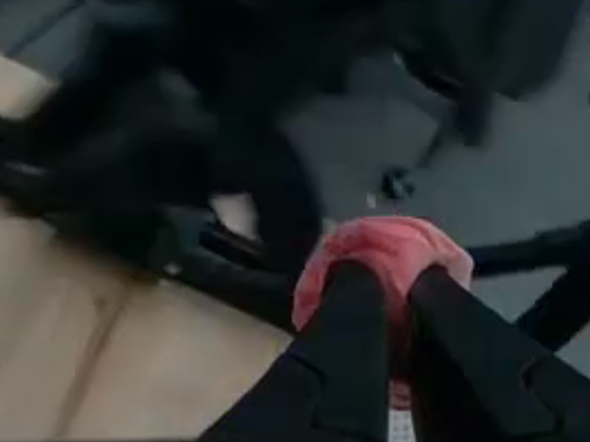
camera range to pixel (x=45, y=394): 20 in
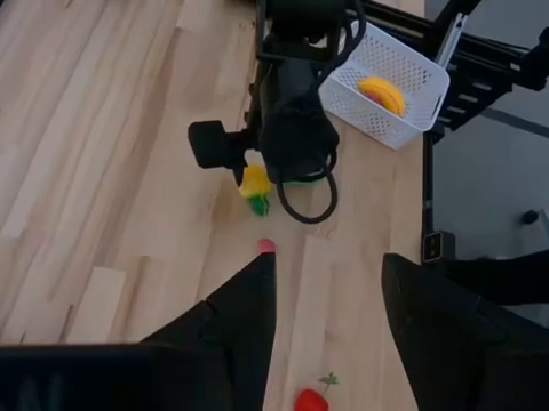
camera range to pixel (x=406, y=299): 3 in
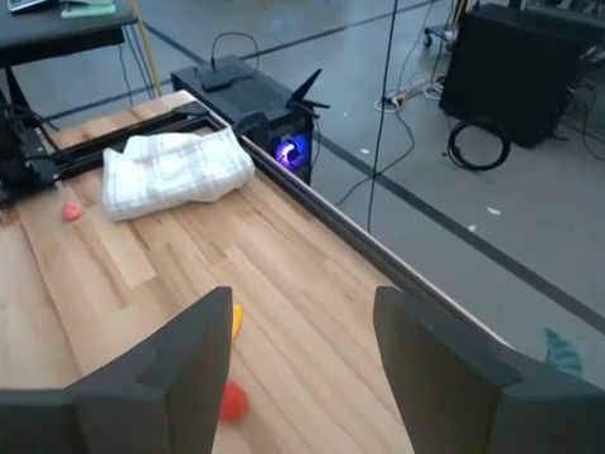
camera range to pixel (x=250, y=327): 20 in
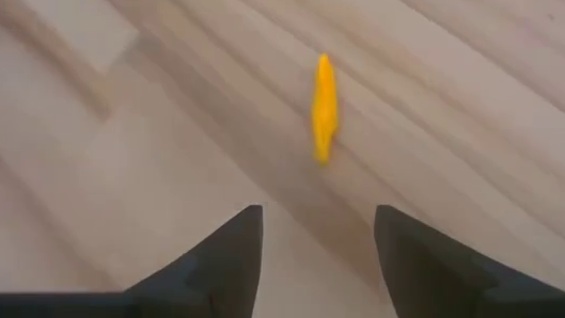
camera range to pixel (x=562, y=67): 7 in
